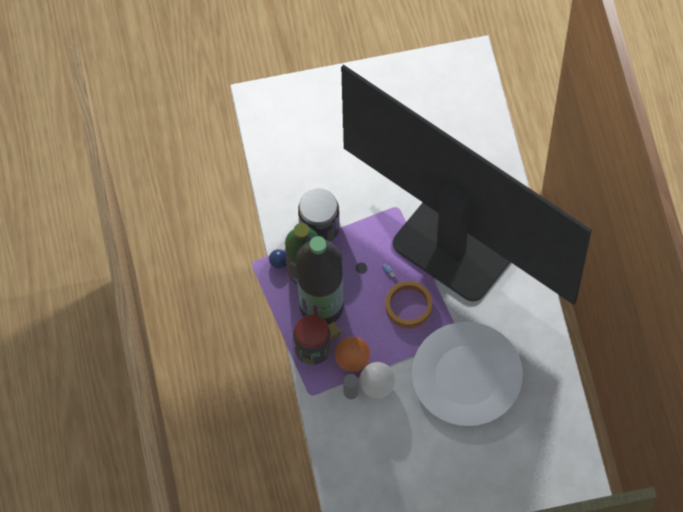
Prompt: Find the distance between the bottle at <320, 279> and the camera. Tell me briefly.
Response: It's about 429 centimeters away.

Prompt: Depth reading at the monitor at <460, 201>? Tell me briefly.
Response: Depth: 430 centimeters.

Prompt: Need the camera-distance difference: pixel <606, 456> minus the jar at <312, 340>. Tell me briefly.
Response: Estimated 93 centimeters.

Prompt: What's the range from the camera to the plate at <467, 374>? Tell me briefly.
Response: It's 445 centimeters away.

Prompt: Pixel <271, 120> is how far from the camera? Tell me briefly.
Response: It's roughly 469 centimeters from the lens.

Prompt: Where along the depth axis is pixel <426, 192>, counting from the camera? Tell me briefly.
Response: It's roughly 444 centimeters from the lens.

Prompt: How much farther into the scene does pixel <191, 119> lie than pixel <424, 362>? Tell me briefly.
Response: Depth difference is 122 centimeters.

